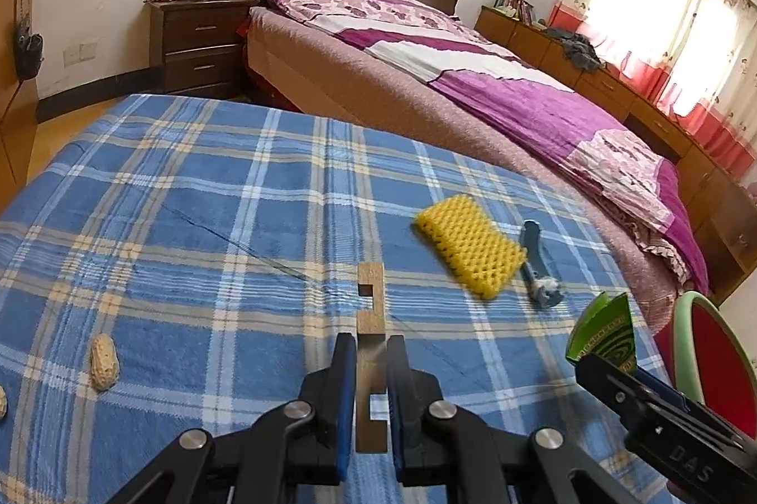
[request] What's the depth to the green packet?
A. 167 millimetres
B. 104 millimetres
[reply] A
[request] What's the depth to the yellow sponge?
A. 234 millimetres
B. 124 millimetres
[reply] A
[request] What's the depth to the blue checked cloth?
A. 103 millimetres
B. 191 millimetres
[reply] B
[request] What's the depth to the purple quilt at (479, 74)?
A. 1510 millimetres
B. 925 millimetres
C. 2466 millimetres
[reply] B
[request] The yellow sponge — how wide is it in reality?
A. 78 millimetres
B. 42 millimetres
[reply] A
